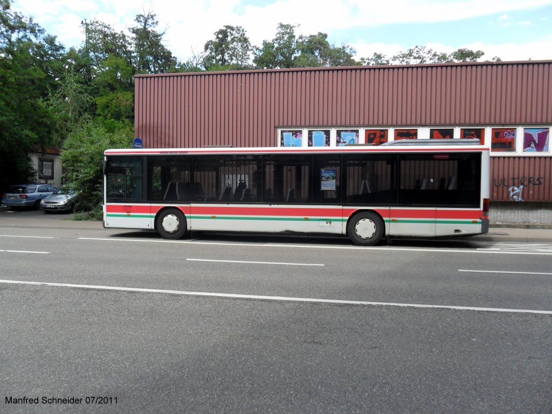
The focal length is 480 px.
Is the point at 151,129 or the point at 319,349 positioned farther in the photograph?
the point at 151,129

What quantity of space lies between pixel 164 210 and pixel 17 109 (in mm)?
17841

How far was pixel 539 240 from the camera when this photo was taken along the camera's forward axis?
1433 cm

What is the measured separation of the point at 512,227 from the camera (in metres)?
17.5

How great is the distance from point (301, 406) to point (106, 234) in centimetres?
1303

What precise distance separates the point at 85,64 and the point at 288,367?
62362mm

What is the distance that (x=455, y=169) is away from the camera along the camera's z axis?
39.8ft

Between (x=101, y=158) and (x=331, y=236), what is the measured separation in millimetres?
10807

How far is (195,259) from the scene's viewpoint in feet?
32.6

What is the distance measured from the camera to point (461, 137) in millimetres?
18531

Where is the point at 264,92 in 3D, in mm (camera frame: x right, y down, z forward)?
(-488, -4824, 20031)

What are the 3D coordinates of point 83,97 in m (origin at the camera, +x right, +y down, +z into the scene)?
(-19.70, -11.21, 48.62)

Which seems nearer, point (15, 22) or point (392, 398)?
point (392, 398)

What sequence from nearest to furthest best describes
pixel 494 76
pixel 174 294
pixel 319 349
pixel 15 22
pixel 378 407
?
pixel 378 407 → pixel 319 349 → pixel 174 294 → pixel 494 76 → pixel 15 22

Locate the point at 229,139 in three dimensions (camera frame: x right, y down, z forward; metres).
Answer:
(-1.98, -2.91, 20.47)

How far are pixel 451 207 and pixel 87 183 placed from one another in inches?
571

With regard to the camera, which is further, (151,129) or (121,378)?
(151,129)

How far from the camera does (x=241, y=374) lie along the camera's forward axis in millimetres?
3908

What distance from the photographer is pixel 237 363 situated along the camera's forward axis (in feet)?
13.6

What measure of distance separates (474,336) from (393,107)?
15.3 meters

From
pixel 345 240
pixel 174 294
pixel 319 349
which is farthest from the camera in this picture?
pixel 345 240

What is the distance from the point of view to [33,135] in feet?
84.3

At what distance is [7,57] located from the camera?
25.9 m
